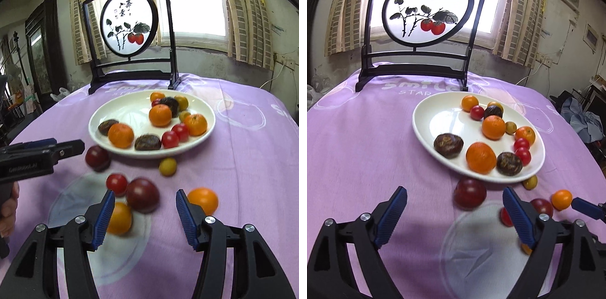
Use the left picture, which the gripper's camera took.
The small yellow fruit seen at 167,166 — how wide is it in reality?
about 2.5 cm
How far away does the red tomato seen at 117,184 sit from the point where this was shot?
about 17.4 cm
